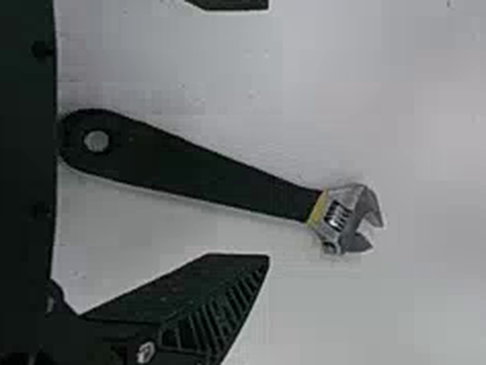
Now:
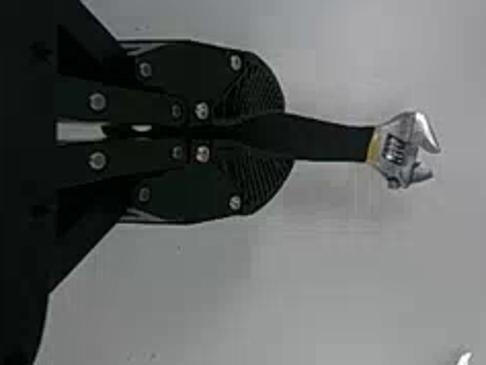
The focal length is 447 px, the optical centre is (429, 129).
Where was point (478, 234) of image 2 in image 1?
[450, 265]
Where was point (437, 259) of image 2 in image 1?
[416, 293]
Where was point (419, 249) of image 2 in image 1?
[402, 286]
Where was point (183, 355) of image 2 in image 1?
out of view
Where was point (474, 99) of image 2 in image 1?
[455, 133]
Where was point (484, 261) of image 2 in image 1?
[454, 290]
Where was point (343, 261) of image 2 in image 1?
[338, 307]
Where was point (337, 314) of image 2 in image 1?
[331, 359]
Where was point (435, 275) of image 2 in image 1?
[413, 309]
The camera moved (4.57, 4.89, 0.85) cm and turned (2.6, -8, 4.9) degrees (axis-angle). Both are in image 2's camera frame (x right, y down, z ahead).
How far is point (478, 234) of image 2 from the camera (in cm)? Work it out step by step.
Same point in image 1: (450, 265)
Lens distortion: small
Corrected for the turn = (450, 265) rotated by (-2.6, 8, -4.9) degrees = (527, 285)
Parallax in y = 285 − 234 = 51 px
Pixels from centre = 285 − 129 = 156 px
Depth = (focal length × move down − pixels from centre × move ahead) ÷ parallax = (447 × 4.89 − 156 × 0.85) ÷ 51 = (2185.83 − 132.6) ÷ 51 = 2053.23 ÷ 51 = 40.3 cm
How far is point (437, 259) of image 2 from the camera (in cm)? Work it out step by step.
Same point in image 1: (416, 293)
Lens distortion: small
Corrected for the turn = (416, 293) rotated by (-2.6, 8, -4.9) degrees = (494, 316)
Parallax in x = 494 − 437 = 57 px
Pixels from centre = 494 − 429 = 65 px
Depth = (focal length × move right − pixels from centre × move ahead) ÷ parallax = (447 × 4.57 − 65 × 0.85) ÷ 57 = (2042.79 − 55.25) ÷ 57 = 1987.54 ÷ 57 = 34.9 cm
